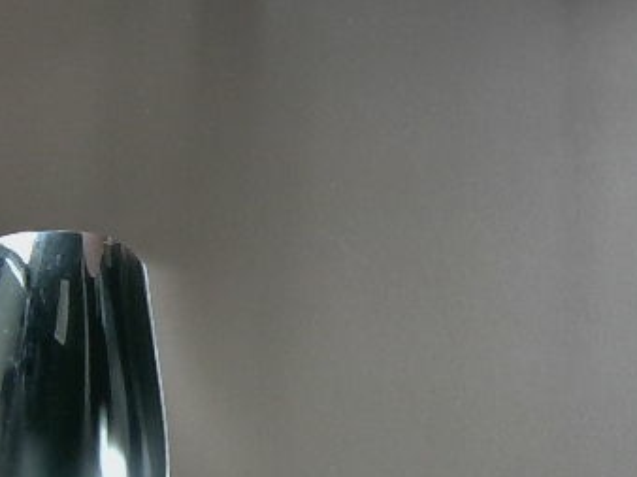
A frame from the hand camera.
Question: Where along the depth axis is the spot at [602, 195], counting from the camera? In inches, please.
Answer: The estimated depth of the spot at [602, 195] from the camera is 14.0in.

Question: Where along the depth axis is the spot at [183, 4], counting from the camera? In inches, please.
Answer: The estimated depth of the spot at [183, 4] from the camera is 14.2in.

Question: Where along the depth axis is the spot at [87, 393], counting from the camera? In inches, please.
Answer: The estimated depth of the spot at [87, 393] from the camera is 12.9in.

Question: Where along the depth axis is the spot at [130, 379], counting from the camera? In inches, please.
Answer: The estimated depth of the spot at [130, 379] from the camera is 12.9in.

Question: Where along the depth axis is the spot at [355, 304], counting from the camera? In inches, please.
Answer: The estimated depth of the spot at [355, 304] from the camera is 13.8in.

